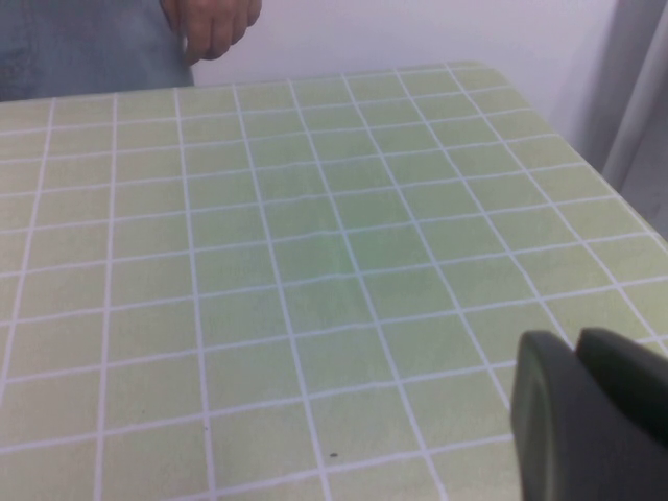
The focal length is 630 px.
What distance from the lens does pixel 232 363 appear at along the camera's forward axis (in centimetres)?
41.2

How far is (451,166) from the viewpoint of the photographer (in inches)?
24.85

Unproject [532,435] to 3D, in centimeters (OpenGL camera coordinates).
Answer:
(3.4, -3.0, -10.5)

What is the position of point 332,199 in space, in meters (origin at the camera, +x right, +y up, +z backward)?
(0.007, 0.052, -0.569)

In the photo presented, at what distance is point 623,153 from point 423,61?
0.377 metres

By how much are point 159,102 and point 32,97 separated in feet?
0.545

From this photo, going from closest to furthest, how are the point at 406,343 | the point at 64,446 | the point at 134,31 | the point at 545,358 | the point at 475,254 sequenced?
1. the point at 545,358
2. the point at 64,446
3. the point at 406,343
4. the point at 475,254
5. the point at 134,31

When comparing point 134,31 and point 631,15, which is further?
point 631,15

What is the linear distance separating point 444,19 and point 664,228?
0.546 meters

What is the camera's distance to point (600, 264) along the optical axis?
51.8 cm

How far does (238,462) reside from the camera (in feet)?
1.171

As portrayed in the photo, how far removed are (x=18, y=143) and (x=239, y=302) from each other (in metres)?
0.314

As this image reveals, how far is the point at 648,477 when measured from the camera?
0.230 feet

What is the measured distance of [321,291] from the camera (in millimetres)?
471

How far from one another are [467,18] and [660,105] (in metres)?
0.340

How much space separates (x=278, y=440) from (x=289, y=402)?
0.094ft

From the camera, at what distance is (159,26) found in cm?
74.0

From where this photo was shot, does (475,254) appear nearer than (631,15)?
Yes

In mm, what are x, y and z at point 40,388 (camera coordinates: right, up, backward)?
(-175, -81, -389)

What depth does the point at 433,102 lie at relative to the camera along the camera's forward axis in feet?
2.447

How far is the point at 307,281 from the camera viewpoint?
48.0 cm

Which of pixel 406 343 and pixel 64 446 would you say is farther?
pixel 406 343

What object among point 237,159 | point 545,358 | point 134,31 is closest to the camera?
point 545,358
